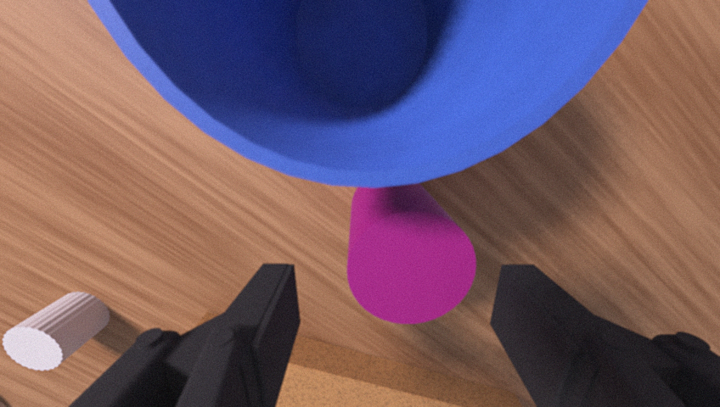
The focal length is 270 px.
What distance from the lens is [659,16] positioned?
0.399ft

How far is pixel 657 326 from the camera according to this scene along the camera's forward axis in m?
0.175

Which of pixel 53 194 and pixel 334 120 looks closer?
pixel 334 120

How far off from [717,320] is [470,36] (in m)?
0.249

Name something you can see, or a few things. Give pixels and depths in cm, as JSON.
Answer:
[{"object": "cap", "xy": [56, 331], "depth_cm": 14.1}, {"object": "cylinder", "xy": [407, 254], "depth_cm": 8.6}]

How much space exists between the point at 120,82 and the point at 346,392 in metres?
0.202

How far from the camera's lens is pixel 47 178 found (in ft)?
0.465

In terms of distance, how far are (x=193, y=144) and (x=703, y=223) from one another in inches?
11.09

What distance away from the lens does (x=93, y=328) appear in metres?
0.159

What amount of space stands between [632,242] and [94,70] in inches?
11.62

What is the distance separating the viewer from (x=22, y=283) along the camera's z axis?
16.1 centimetres

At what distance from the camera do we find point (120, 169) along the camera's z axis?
14.1 centimetres

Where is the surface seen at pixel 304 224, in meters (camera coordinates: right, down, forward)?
(-0.031, 0.012, 0.151)

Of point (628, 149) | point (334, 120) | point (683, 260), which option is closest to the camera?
point (334, 120)

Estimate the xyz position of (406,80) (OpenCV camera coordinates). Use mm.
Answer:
(21, -57, 125)

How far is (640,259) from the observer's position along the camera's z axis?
160 mm

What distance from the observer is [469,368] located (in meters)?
0.185

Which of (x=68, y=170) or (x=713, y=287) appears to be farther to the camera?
(x=713, y=287)
